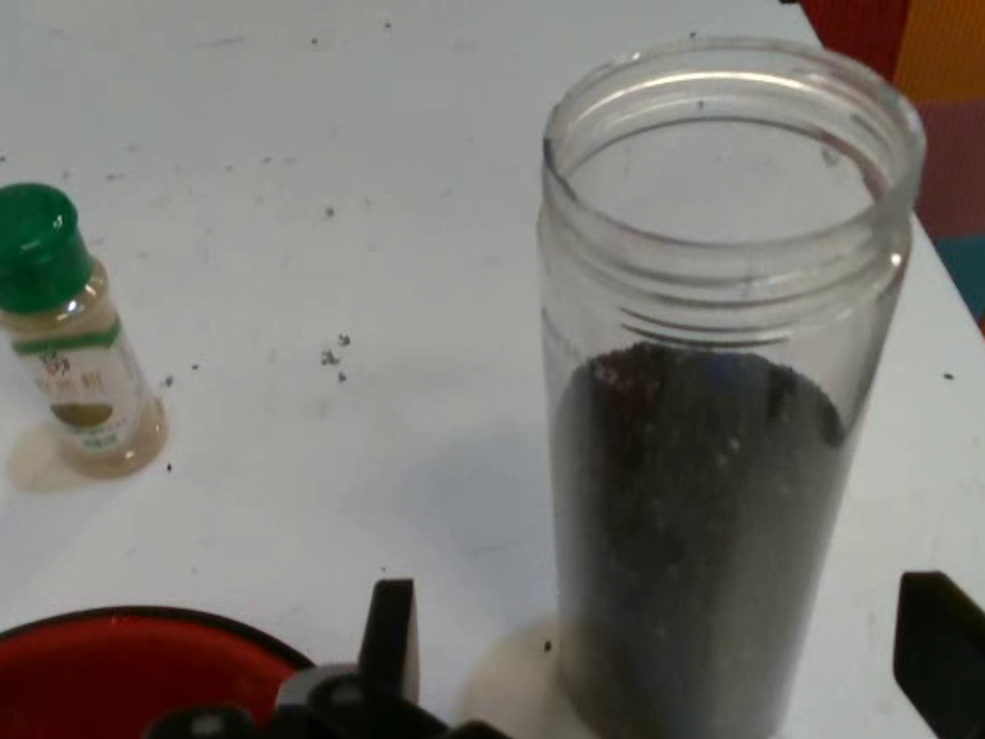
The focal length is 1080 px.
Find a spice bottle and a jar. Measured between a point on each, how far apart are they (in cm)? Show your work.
Spice bottle: at (18, 236), depth ≈ 31.8 cm
Jar: at (728, 181), depth ≈ 19.6 cm
Offset in the image plane ≈ 17.7 cm
Depth offset = 31.8 - 19.6 = 12.2 cm
Straight-line distance = √(offset in the image plane² + depth offset²) = √(17.7² + 12.2²) = 21.5 cm
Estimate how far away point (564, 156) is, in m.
0.194
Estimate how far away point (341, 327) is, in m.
0.427
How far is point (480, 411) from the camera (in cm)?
38.9
